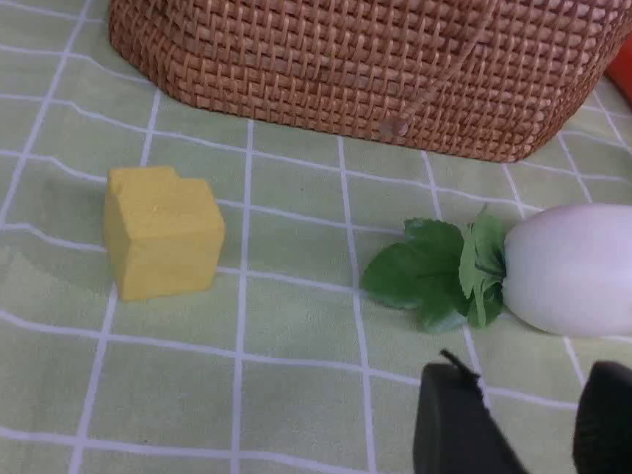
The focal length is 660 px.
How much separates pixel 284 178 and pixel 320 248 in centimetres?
4.2

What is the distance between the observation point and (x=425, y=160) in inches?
13.83

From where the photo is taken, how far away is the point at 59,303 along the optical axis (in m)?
0.224

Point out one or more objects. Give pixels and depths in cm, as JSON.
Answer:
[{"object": "radish", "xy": [616, 270], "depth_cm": 25.8}]

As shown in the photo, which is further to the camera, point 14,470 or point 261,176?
point 261,176

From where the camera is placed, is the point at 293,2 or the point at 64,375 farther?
the point at 293,2

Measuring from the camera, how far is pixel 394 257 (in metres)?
0.272

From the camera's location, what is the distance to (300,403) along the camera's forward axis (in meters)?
0.231

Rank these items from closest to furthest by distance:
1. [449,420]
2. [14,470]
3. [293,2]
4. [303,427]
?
[449,420]
[14,470]
[303,427]
[293,2]

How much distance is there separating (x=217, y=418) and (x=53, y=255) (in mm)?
86

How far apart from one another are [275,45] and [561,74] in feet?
0.434

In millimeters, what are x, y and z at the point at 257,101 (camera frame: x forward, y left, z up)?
(319, 28, 65)

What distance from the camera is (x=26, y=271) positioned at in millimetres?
227

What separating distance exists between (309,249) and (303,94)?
0.260ft

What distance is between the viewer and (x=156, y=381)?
216mm

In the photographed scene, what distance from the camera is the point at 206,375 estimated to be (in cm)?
22.5

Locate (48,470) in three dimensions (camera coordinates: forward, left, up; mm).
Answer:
(184, 76, -66)

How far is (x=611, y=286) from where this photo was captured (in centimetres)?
25.7
